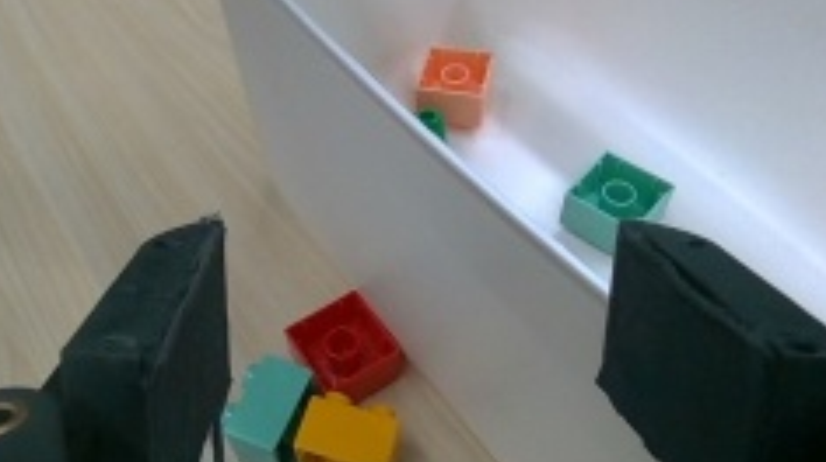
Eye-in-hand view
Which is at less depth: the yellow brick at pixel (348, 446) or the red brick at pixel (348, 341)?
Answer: It's the yellow brick.
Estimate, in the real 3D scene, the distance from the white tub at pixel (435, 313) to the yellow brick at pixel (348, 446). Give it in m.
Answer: The distance is about 0.055 metres.
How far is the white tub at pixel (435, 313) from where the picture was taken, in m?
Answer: Depth: 0.227 metres.
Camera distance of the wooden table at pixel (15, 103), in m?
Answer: Close to 0.402 metres.
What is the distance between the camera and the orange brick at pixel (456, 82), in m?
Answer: Its depth is about 0.347 metres.
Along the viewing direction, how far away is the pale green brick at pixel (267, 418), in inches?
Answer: It's roughly 9.9 inches from the lens.
